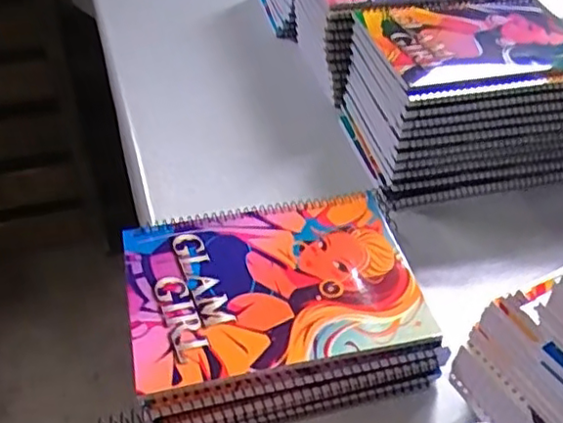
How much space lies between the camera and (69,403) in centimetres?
129.6

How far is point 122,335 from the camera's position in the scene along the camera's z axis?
137.4 centimetres

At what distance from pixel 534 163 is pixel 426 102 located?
0.150 metres

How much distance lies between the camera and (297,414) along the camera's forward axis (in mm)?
428

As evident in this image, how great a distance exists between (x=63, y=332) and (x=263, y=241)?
1.071m

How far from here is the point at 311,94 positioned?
956 millimetres

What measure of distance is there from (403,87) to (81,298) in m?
1.140

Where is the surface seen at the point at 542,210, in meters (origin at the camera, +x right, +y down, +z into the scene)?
(0.241, -0.001, 0.582)

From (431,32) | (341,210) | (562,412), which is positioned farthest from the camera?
(431,32)

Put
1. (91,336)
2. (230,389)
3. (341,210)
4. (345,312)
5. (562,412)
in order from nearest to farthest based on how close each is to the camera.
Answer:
(562,412) → (230,389) → (345,312) → (341,210) → (91,336)

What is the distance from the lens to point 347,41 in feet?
2.146

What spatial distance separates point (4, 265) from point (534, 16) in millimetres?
1325

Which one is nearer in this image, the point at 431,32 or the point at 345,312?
the point at 345,312

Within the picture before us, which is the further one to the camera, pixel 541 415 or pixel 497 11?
pixel 497 11

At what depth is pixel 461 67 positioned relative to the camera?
1.868 feet

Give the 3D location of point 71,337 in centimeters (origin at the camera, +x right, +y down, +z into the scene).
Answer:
(-45.0, 27.0, 140.2)

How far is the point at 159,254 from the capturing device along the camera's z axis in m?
0.466

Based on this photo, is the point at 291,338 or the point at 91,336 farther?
the point at 91,336

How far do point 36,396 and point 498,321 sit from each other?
116.7 centimetres

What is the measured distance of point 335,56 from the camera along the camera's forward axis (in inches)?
26.20

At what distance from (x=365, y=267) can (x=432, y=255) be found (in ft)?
0.417

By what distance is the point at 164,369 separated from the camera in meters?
0.397

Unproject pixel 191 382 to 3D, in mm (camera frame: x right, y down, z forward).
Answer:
(-54, 103, 390)
